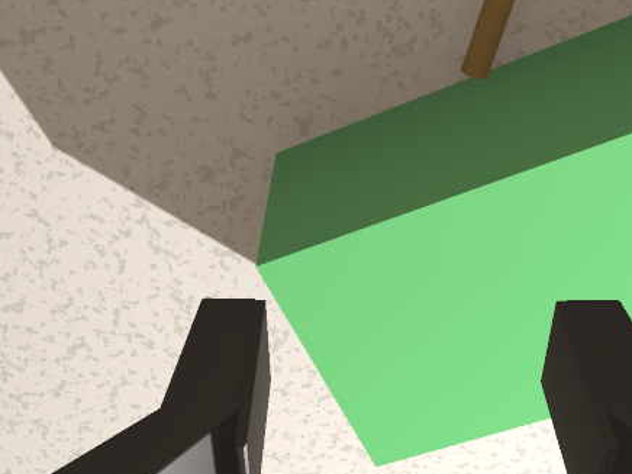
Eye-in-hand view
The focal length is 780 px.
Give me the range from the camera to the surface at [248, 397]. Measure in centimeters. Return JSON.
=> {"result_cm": 10.2}
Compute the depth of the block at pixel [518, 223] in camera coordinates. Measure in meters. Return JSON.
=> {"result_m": 0.130}
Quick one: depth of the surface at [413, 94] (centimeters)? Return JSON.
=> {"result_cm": 16.3}
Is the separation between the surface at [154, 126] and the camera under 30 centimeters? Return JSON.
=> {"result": true}
